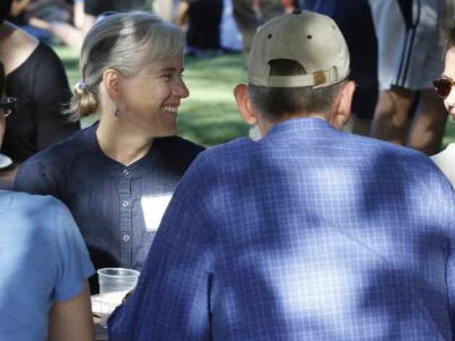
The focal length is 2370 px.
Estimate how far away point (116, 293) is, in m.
5.94
